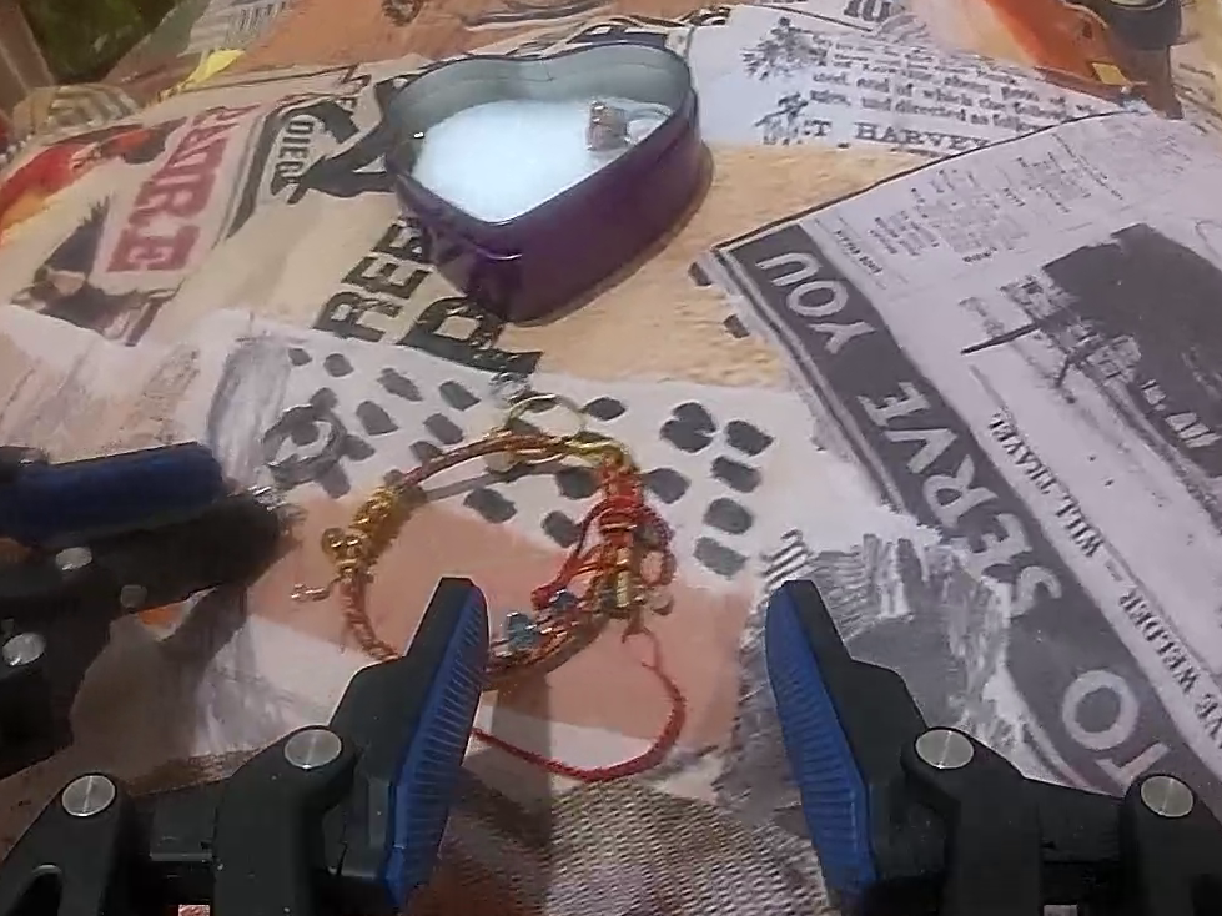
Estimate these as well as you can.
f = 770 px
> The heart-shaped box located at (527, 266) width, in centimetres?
9.0 centimetres.
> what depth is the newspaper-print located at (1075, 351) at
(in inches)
6.7 inches.
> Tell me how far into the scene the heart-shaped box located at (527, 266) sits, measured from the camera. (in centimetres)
19.7 centimetres.
